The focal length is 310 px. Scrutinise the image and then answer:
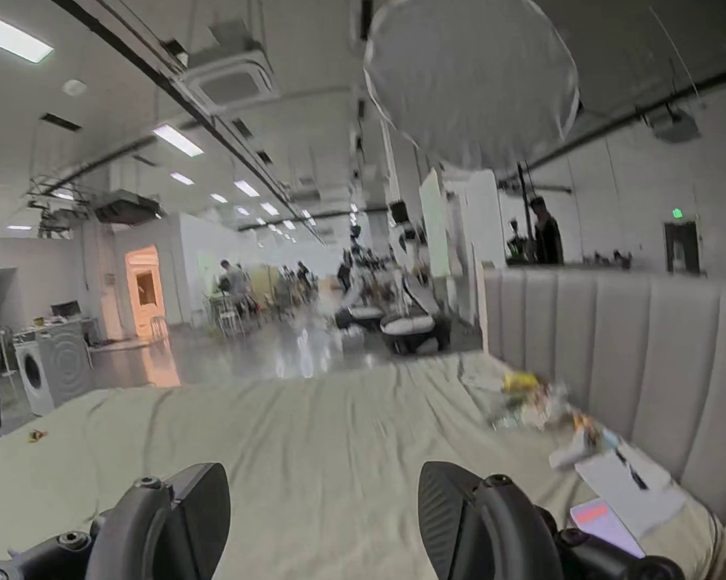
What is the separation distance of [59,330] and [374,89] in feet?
9.888

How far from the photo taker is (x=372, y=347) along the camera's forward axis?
11.602 feet

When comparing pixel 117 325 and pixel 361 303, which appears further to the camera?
pixel 117 325

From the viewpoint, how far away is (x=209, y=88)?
2.817m

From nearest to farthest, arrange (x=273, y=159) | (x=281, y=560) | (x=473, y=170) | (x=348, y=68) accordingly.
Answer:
(x=281, y=560), (x=473, y=170), (x=348, y=68), (x=273, y=159)

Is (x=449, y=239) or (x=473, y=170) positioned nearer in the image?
(x=473, y=170)

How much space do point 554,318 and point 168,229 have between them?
806.0 centimetres

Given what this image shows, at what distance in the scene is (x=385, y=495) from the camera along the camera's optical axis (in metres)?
0.462

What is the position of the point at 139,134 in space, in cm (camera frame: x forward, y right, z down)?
(514.8, -477.7, -372.8)

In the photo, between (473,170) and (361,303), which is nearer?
(473,170)

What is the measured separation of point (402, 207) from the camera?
10.360 ft

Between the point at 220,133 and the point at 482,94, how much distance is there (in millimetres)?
5309

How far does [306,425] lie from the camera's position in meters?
0.756

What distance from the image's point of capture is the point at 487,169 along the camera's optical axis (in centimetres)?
124.3

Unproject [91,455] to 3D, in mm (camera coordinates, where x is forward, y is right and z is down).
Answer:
(526, -745, 433)

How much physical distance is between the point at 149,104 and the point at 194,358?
5.148 m

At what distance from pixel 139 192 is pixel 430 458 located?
8.467 meters

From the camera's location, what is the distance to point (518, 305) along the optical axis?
37.33 inches

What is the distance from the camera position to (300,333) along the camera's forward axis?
5045 millimetres

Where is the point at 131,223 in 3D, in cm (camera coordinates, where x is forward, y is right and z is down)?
(626.8, -577.4, -192.7)

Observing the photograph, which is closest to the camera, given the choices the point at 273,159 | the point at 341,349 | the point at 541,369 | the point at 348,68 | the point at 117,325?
the point at 541,369

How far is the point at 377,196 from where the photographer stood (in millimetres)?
7742

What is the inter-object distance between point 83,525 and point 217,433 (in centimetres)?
44.9
